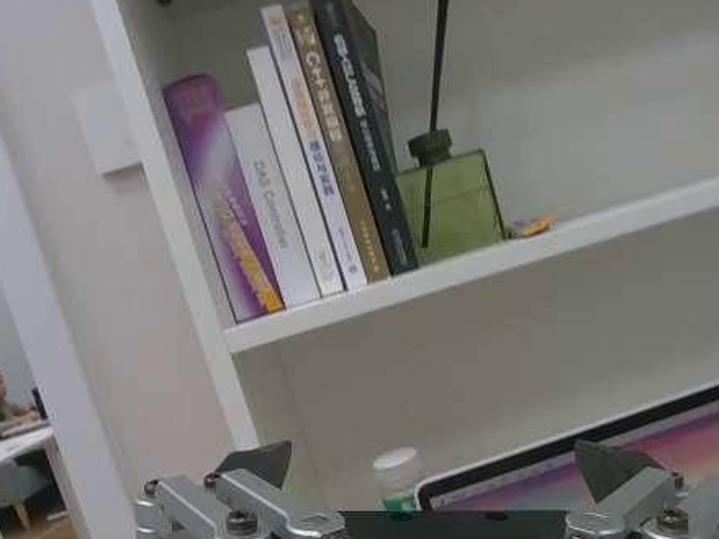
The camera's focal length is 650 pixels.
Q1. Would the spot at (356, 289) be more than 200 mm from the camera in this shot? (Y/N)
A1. Y

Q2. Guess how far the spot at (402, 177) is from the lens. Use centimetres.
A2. 60.5 cm

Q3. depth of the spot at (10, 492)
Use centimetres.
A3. 421.7 cm

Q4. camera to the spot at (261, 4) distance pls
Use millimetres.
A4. 712 mm

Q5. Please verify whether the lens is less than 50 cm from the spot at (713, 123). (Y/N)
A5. N

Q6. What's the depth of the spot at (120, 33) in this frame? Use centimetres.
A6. 48.6 cm

